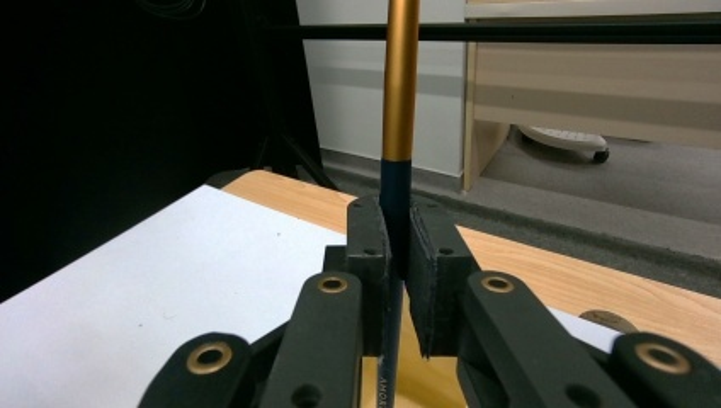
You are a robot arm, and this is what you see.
(1) Find the depth of the gold-and-black brush seen at (400, 102).
Solution: Approx. 8.6 cm.
(2) Give me the depth of the point at (152, 121).
Solution: Approx. 106.8 cm.
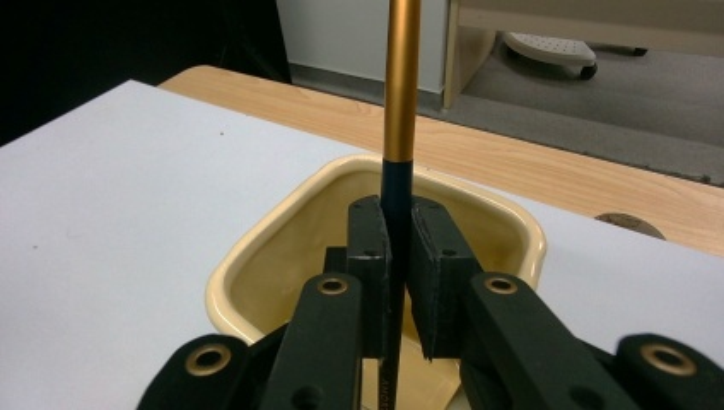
(3) Find the depth of the cup seen at (282, 248).
Solution: Approx. 12.8 cm.
(4) Give me the depth of the thin upright pen seen at (398, 103).
Solution: Approx. 8.5 cm.
